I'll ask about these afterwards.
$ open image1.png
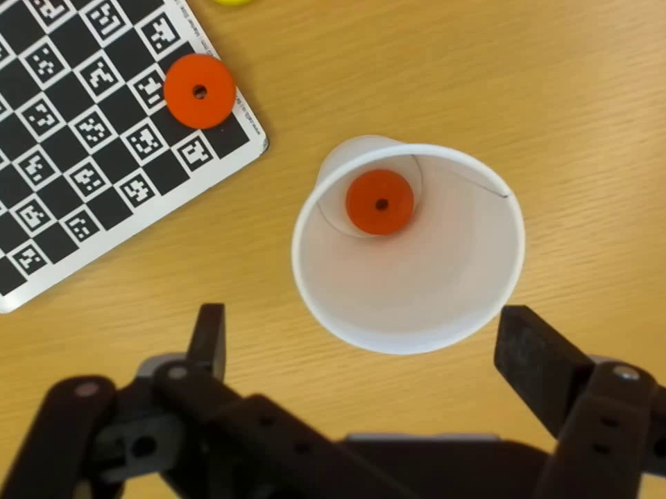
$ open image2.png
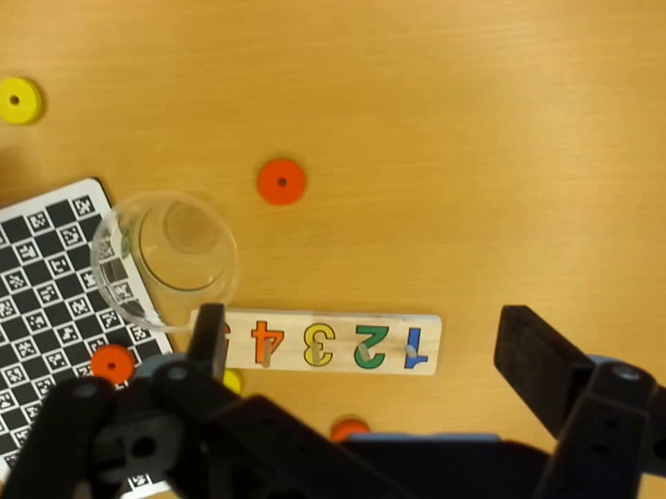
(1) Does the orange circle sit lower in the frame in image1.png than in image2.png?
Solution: no
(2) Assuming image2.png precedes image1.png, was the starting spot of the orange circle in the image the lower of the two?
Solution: yes
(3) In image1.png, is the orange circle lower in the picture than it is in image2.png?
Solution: no
